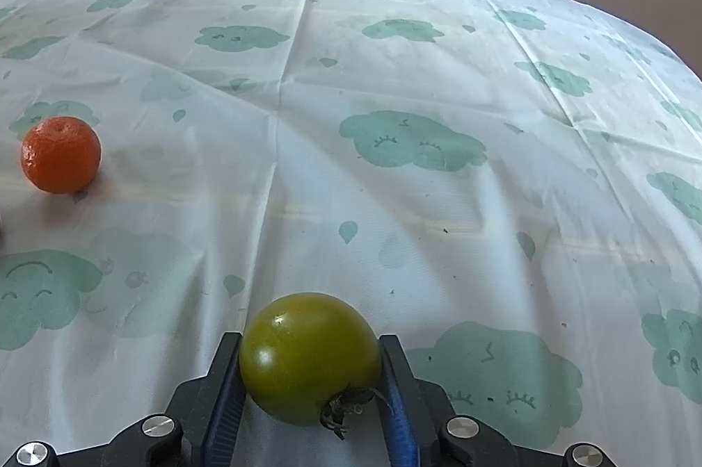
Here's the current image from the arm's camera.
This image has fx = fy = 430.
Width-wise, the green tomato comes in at 34 millimetres.
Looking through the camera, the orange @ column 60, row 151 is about 156 millimetres away.
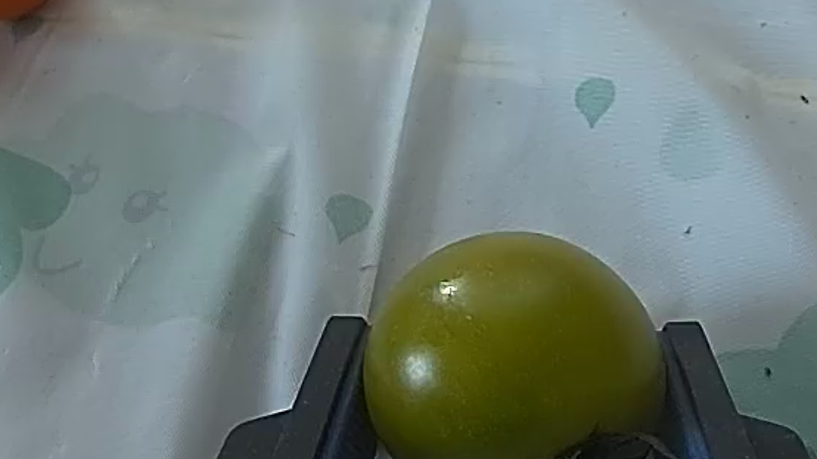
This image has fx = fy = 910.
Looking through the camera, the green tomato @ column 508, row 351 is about 97 millimetres away.
